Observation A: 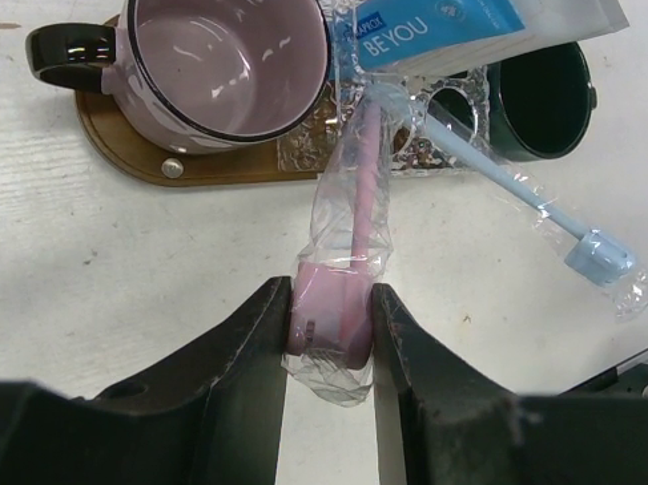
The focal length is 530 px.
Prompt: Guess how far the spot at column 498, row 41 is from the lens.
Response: 239 mm

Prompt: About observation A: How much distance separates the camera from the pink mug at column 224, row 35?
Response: 294 mm

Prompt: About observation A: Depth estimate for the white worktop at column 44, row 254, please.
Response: 291 mm

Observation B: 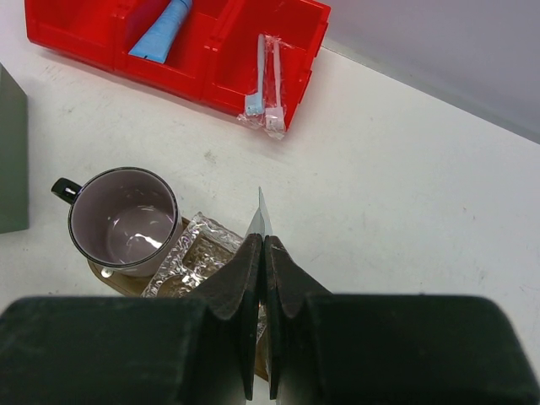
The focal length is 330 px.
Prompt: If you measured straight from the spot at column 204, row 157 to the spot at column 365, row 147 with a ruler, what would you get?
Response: 225 mm

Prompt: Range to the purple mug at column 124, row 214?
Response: 354 mm

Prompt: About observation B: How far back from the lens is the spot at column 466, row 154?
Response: 488 mm

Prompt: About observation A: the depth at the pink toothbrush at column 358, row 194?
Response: 167 mm

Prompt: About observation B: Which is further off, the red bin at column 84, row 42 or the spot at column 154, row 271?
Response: the red bin at column 84, row 42

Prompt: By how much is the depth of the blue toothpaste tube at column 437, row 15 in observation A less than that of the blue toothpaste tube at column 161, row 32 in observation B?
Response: 222 mm

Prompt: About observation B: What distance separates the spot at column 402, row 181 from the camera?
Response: 457 mm

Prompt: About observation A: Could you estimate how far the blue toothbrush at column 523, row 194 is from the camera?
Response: 270 mm

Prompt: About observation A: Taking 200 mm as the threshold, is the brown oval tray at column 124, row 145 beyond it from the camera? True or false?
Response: true

